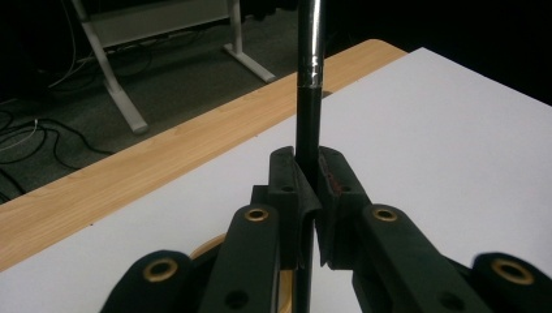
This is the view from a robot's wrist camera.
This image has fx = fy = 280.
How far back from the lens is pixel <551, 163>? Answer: It's roughly 34.7 cm from the lens.
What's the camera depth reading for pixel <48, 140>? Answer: 122.2 cm or so.
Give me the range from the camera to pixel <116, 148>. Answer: 121.9 cm.
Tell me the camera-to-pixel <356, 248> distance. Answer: The camera is 8.0 cm from pixel <356, 248>.
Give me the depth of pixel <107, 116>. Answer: Looks like 133.8 cm.
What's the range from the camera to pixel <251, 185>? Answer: It's roughly 30.7 cm from the lens.
